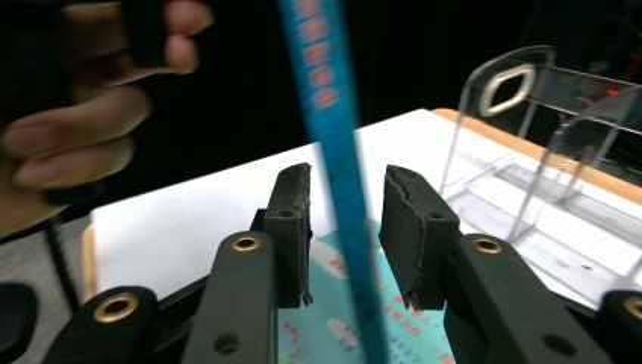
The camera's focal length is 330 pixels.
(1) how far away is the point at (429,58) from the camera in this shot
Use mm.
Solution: Somewhere near 1314mm.
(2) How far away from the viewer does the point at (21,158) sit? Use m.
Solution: Estimated at 0.132m.
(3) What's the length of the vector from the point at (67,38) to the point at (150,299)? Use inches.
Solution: About 5.8in apart.
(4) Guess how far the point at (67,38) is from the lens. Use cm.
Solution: 14.8cm, roughly.
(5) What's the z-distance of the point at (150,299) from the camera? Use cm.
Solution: The camera is 6.0cm from the point at (150,299).
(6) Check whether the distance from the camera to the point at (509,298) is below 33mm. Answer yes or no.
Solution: no
